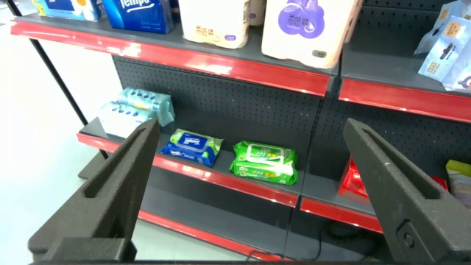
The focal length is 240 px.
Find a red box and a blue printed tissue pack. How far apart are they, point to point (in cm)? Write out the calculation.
Red box: pixel (352, 190), depth ≈ 67.0 cm
Blue printed tissue pack: pixel (135, 15), depth ≈ 54.0 cm
Offset across the image ≈ 70.3 cm
Depth offset = 67.0 − 54.0 = 13.0 cm
Distance = √(offset across the image² + depth offset²) = √(70.3² + 13.0²) = 71.5 cm
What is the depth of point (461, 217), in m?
0.072
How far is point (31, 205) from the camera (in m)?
1.068
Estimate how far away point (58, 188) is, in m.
1.134
